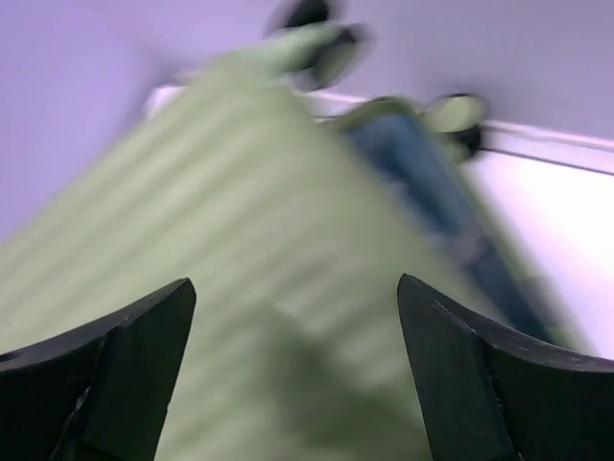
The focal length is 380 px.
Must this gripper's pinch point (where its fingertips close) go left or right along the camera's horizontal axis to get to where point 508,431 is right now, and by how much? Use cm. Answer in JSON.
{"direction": "right", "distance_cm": 4.1}

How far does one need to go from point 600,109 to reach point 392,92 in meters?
0.21

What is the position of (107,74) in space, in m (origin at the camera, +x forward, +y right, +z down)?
(0.615, -0.329, -0.260)

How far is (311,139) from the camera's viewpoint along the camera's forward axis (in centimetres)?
18.9

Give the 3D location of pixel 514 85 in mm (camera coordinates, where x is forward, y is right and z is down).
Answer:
(345, 189, -135)

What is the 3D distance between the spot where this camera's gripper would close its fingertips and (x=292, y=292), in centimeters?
2.7

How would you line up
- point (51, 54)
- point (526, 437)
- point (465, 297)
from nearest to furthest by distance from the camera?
point (526, 437) → point (465, 297) → point (51, 54)

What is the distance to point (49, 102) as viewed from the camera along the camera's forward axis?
567mm

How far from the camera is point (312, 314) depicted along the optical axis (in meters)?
0.17

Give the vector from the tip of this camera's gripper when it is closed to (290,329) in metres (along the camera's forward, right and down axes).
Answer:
(0.024, -0.003, 0.025)

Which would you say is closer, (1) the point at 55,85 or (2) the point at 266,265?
(2) the point at 266,265

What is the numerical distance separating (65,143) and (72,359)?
65.8cm

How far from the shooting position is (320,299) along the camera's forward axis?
0.560 ft

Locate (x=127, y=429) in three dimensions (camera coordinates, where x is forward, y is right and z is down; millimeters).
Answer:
(93, -45, 49)

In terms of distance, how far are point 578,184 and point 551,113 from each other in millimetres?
72

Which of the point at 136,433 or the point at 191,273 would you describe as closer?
the point at 136,433

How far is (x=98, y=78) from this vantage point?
60.7cm

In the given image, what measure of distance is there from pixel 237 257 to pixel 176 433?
0.09m

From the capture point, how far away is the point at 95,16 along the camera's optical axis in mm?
573

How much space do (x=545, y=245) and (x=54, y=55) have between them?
2.245ft

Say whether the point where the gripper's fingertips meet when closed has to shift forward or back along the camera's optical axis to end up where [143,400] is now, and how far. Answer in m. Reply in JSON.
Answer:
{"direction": "back", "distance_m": 0.048}

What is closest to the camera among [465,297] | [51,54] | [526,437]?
[526,437]

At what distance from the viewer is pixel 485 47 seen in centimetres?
31.6

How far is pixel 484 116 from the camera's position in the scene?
16.14 inches

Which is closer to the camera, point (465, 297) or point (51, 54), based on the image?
point (465, 297)

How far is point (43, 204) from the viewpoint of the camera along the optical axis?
614 millimetres

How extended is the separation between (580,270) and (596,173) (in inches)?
3.75
